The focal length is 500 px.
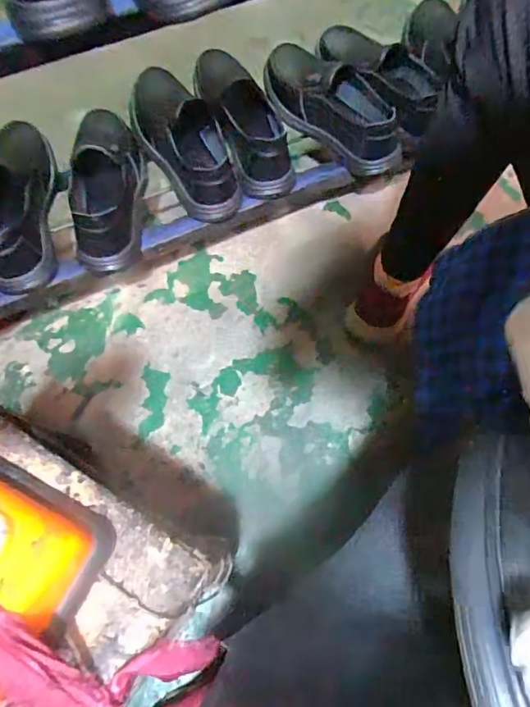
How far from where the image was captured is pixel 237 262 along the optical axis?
842mm

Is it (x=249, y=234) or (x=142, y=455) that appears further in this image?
(x=249, y=234)

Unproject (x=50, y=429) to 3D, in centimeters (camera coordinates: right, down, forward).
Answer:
(-31.2, 11.0, 72.9)

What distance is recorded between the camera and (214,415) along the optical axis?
28.52 inches

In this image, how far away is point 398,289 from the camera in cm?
70.4

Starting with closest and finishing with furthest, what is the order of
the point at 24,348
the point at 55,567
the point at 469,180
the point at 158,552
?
the point at 55,567, the point at 158,552, the point at 469,180, the point at 24,348

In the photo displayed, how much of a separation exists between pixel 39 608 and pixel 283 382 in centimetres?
46.9

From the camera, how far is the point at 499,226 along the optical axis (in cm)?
41.1

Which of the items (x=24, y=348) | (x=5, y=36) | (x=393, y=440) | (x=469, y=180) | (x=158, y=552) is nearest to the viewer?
(x=158, y=552)

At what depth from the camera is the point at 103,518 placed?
37.9 cm

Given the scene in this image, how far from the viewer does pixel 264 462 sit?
684mm

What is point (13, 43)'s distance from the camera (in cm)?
44.0

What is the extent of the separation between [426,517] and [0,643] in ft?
0.871

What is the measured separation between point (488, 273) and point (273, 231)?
501 millimetres

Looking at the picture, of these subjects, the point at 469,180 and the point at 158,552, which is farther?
the point at 469,180

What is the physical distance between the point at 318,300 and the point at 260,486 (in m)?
0.316

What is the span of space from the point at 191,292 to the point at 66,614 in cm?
55.9

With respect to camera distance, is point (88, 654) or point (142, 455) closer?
point (88, 654)

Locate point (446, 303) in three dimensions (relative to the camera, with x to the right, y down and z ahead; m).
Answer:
(0.165, -0.045, 0.454)

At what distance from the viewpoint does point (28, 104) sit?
3.751ft

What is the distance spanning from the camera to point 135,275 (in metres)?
0.846

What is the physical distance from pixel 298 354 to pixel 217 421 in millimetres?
161

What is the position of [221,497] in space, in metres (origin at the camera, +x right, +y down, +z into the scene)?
(-0.058, 0.191, 0.663)
